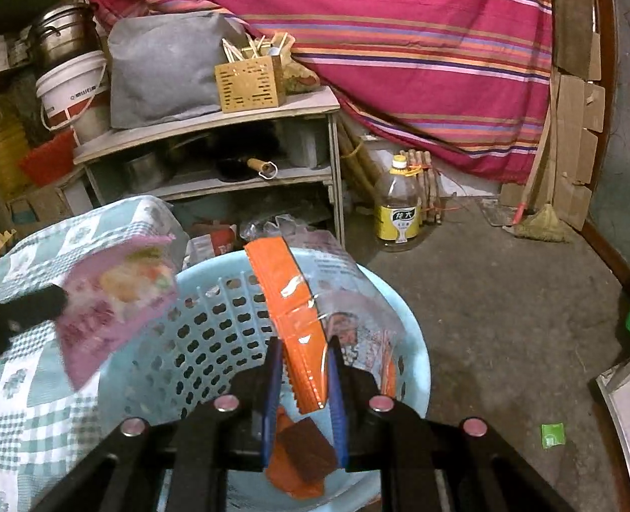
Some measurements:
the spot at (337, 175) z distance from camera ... 77.8cm
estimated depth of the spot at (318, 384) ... 10.6cm
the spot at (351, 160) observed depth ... 102.2cm
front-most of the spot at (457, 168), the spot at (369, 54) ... The spot at (369, 54)
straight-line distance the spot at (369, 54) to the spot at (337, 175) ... 48.7cm
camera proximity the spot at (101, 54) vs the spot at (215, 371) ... The spot at (215, 371)
